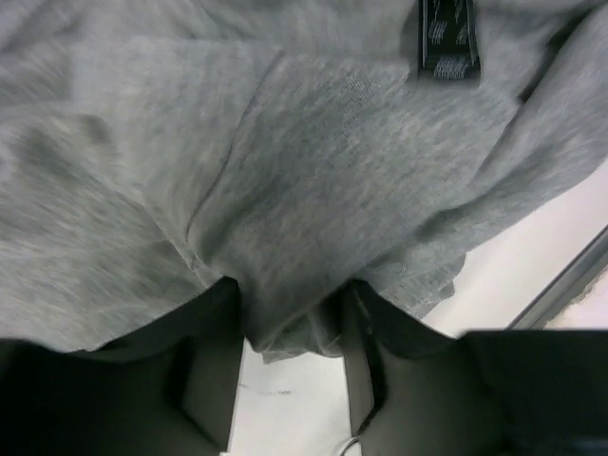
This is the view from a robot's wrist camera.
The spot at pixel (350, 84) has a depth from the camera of 10.9 centimeters.
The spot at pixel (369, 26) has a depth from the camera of 11.7 centimeters.
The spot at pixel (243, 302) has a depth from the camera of 12.5 centimeters.
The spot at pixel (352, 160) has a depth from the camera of 11.2 centimeters.
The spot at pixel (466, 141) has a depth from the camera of 11.1 centimeters.
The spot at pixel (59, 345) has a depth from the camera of 19.8 centimeters.
